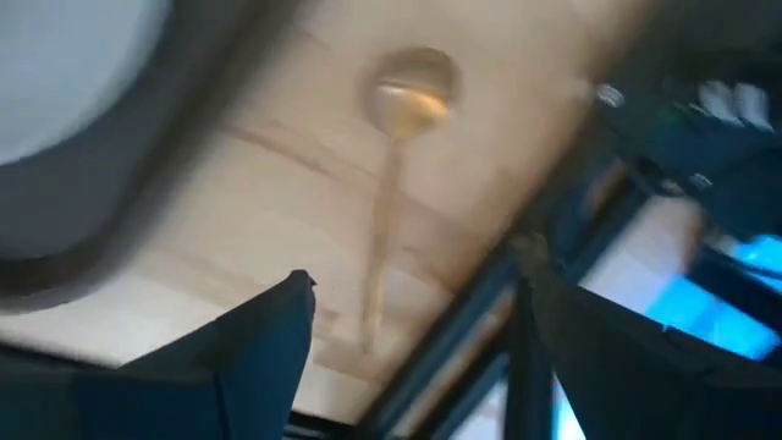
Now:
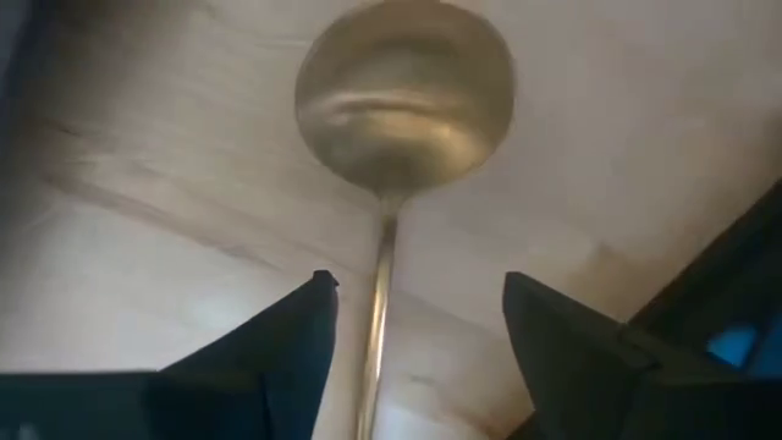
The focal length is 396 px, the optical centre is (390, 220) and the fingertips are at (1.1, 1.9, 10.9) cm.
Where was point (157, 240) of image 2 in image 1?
[277, 162]
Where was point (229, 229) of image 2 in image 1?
[315, 155]
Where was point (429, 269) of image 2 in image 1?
[417, 180]
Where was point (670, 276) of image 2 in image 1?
[529, 184]
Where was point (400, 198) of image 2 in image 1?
[403, 140]
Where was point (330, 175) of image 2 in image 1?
[368, 126]
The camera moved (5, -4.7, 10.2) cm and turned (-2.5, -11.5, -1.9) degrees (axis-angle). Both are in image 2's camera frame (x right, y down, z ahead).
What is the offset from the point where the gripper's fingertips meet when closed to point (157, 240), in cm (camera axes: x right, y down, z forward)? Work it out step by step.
In image 1: (277, 162)
Lens distortion: small
With the camera's turn undone = (277, 162) rotated by (2.5, 11.5, 1.9) degrees = (361, 144)
Parallax in x = 361 - 157 = 204 px
Pixels from centre = 361 - 390 = -29 px
Depth = (focal length · move right - pixels from centre · move ahead) / parallax = (396 · 5 - (-29) · 10.2) / 204 = (1980 - (-295.8)) / 204 = 2275.8 / 204 = 11.2 cm
Right of the camera = (x - centre x) · depth / focal length = (157 - 390) · 11.2 / 396 = -6.6 cm
Down from the camera = (y - centre y) · depth / focal length = (240 - 220) · 11.2 / 396 = 0.6 cm
From the fingertips = (right, down, depth) - fingertips = (-6.6, 0.6, 11.2) - (1.1, 1.9, 10.9) = (-7.7, -1.3, 0.3) cm
Is that point where the fingertips would close? no
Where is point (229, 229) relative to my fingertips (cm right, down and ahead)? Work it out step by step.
In image 1: (315, 155)
Lens distortion: small
With the camera's turn undone = (315, 155) rotated by (2.5, 11.5, 1.9) degrees = (398, 137)
Parallax in x = 398 - 229 = 169 px
Pixels from centre = 398 - 390 = 8 px
Depth = (focal length · move right - pixels from centre · move ahead) / parallax = (396 · 5 - 8 · 10.2) / 169 = (1980 - 81.6) / 169 = 1898.4 / 169 = 11.2 cm
Right of the camera = (x - centre x) · depth / focal length = (229 - 390) · 11.2 / 396 = -4.6 cm
Down from the camera = (y - centre y) · depth / focal length = (229 - 220) · 11.2 / 396 = 0.3 cm
From the fingertips = (right, down, depth) - fingertips = (-4.6, 0.3, 11.2) - (1.1, 1.9, 10.9) = (-5.7, -1.6, 0.3) cm
Is that point where the fingertips would close? no
